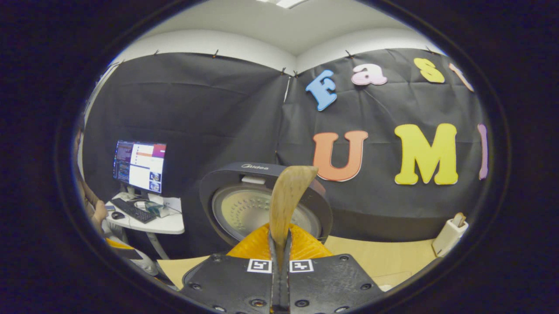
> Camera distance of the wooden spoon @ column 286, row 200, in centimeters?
10.1cm
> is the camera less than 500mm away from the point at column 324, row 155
no
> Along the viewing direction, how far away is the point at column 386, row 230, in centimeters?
48.3cm
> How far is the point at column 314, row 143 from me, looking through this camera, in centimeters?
88.2cm
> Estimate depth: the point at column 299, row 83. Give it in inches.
41.7in
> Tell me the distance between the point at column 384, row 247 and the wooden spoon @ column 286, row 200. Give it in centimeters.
69.4cm
